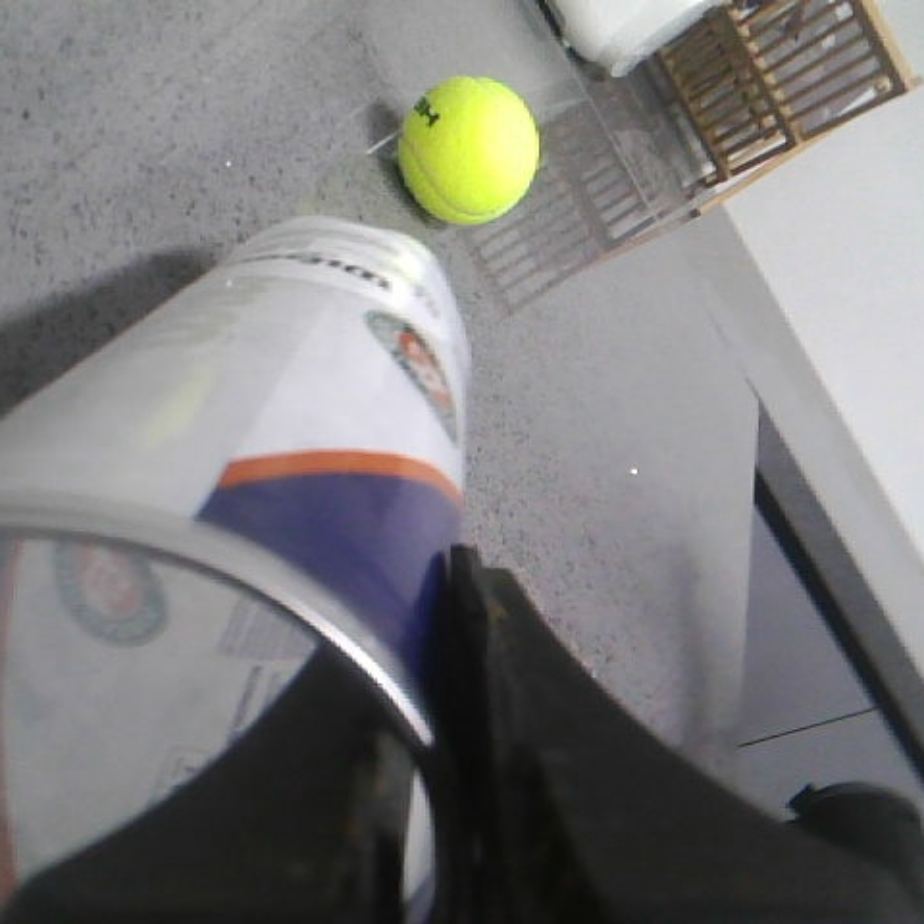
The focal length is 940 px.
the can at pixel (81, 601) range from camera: 5.6 inches.
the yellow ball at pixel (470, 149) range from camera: 16.6 inches.
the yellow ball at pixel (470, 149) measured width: 2.5 inches.
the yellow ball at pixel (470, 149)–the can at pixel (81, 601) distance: 12.7 inches.
